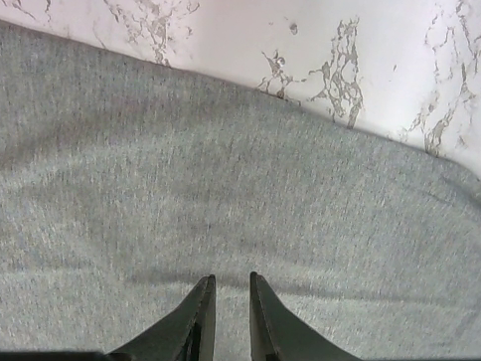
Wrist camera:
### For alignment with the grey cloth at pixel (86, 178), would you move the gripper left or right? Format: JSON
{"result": "left"}

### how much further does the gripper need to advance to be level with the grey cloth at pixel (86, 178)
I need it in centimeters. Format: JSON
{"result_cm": 8.2}

